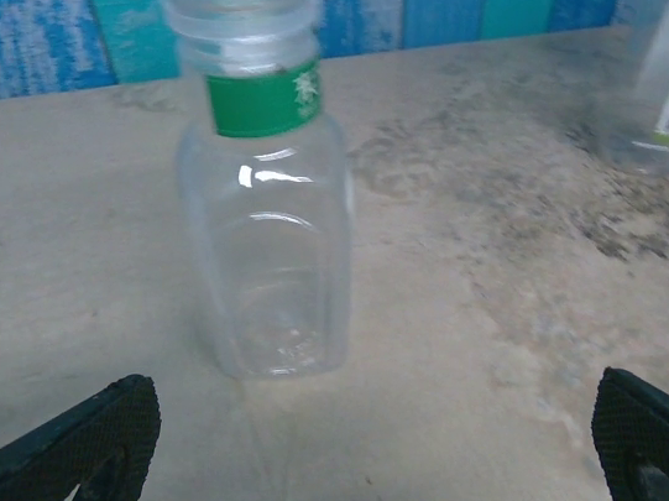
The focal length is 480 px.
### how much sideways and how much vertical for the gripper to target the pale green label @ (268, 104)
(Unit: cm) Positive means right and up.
-2.9, 4.4

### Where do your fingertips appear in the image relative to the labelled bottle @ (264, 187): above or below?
below

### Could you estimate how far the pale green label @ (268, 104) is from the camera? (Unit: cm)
13.3

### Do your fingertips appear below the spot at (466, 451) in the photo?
no

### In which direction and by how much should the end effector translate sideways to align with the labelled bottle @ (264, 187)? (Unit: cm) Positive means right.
-3.3

